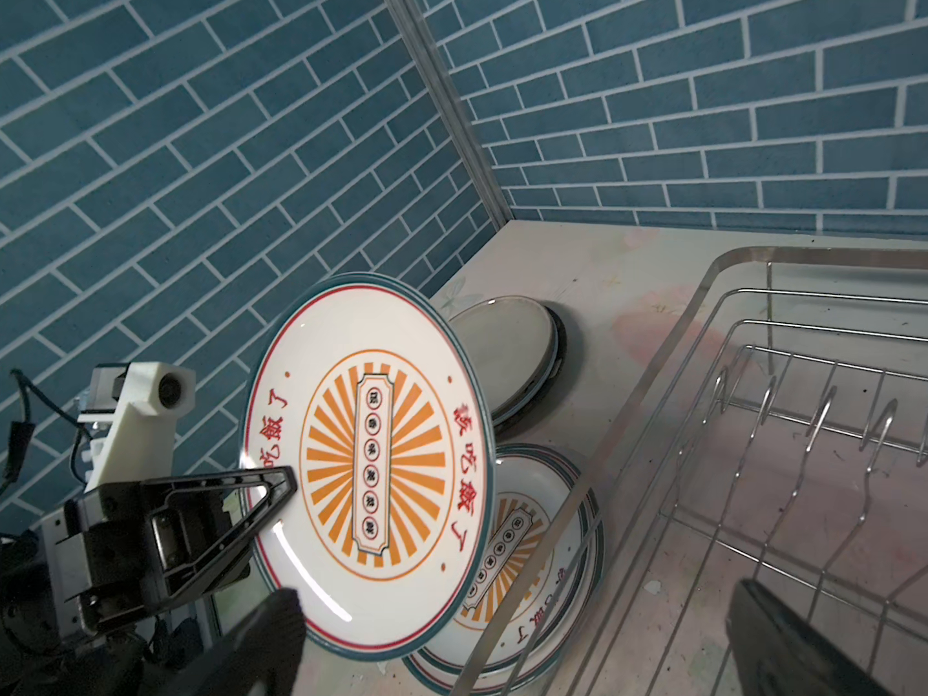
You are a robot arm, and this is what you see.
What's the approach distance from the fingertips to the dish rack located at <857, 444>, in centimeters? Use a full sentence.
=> The approach-axis offset between the TCP and the dish rack located at <857, 444> is 20.1 centimeters.
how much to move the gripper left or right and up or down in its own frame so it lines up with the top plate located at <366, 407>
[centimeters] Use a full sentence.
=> Aligning the claw with the top plate located at <366, 407> in gripper coordinates takes 7.1 centimeters to the left and 3.6 centimeters down.
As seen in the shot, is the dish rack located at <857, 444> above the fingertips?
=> Yes.
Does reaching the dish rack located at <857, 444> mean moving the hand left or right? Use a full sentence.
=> Relative to the gripper, the dish rack located at <857, 444> is on the right.
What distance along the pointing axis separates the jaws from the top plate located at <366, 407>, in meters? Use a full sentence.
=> In the gripper's forward direction, the gap from the tips to the top plate located at <366, 407> measures 0.130 meters.
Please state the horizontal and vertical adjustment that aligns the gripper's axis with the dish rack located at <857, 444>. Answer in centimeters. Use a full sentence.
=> In the gripper's own frame, pointing the fingers straight at the dish rack located at <857, 444> calls for a shift of 26.5 centimeters to the right and 11.4 centimeters down.
